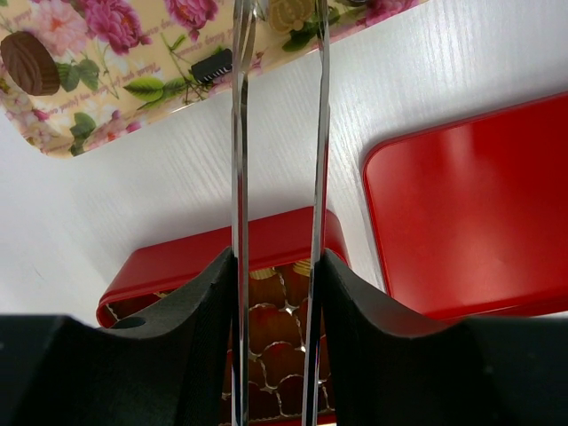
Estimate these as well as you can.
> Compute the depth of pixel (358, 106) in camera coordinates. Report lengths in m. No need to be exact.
Around 0.22 m.
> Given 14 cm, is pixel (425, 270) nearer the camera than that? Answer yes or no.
No.
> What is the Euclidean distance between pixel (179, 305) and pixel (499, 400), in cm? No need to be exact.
Around 7 cm.
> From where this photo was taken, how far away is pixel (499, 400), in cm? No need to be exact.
Around 3 cm.
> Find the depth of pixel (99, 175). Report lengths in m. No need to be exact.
Around 0.26 m.
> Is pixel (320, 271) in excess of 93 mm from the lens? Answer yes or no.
Yes.
